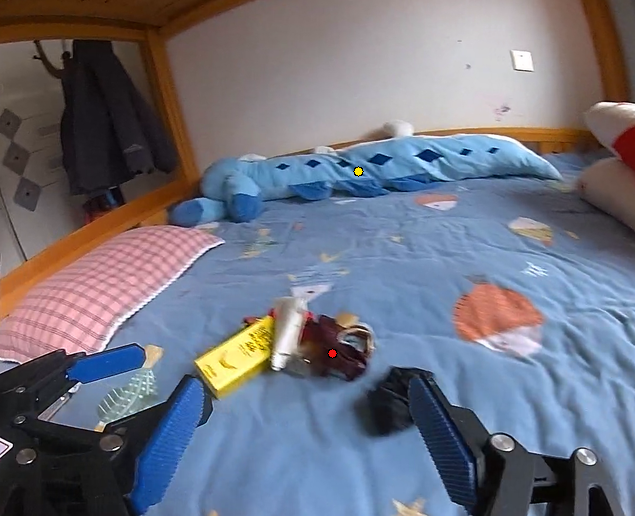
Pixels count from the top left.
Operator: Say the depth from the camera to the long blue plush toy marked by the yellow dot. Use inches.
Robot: About 44.8 inches.
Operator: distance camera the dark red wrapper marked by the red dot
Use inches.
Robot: It's 13.8 inches away.
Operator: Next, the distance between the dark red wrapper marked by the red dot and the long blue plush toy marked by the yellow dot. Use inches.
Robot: I'd say 35.5 inches.
